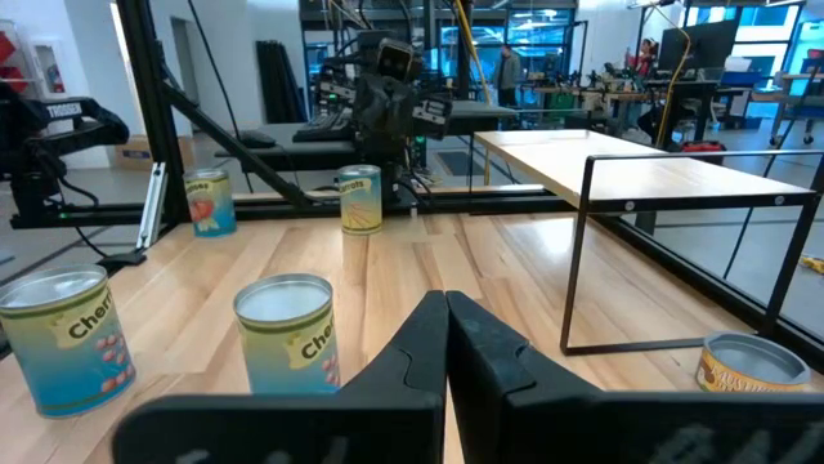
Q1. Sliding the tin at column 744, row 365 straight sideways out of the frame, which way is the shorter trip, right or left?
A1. right

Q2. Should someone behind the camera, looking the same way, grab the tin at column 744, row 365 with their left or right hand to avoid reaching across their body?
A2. right

